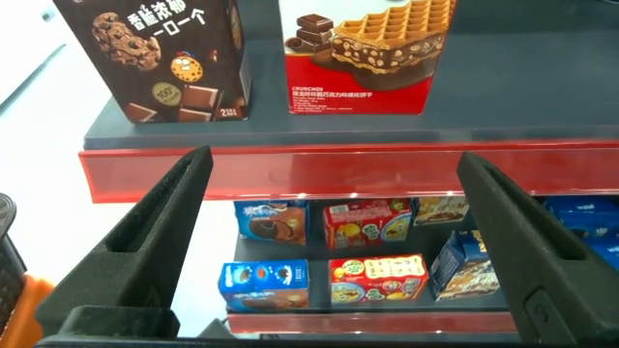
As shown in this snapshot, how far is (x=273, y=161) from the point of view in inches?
8.19

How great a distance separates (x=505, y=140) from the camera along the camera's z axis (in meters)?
0.211

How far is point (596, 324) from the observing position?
0.065 metres

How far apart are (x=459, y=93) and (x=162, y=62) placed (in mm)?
201

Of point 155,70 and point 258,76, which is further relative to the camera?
point 258,76

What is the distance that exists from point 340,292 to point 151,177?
1.122ft

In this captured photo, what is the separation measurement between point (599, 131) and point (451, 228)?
1.272ft

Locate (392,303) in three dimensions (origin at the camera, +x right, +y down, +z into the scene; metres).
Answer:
(0.130, 0.195, 0.493)

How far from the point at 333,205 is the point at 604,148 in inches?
14.85

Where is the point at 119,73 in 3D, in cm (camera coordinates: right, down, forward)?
(-11.3, -6.2, 18.7)

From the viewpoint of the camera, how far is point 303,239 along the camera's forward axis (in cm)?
55.9

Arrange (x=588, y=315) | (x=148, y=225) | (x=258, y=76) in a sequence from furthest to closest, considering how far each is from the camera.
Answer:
1. (x=258, y=76)
2. (x=148, y=225)
3. (x=588, y=315)

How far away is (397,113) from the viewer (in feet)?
0.710

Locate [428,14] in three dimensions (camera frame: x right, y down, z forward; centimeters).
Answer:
(6.3, -8.6, 16.5)

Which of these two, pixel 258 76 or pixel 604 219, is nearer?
pixel 258 76

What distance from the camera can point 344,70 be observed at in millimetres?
190

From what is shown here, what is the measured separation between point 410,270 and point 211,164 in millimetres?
398

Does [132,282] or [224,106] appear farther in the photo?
[224,106]

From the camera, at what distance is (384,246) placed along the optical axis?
1.817 feet

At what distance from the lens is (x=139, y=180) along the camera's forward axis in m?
0.214

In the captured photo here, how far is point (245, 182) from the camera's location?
0.706ft

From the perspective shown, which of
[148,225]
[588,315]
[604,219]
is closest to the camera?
[588,315]

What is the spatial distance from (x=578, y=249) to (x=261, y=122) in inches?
7.03
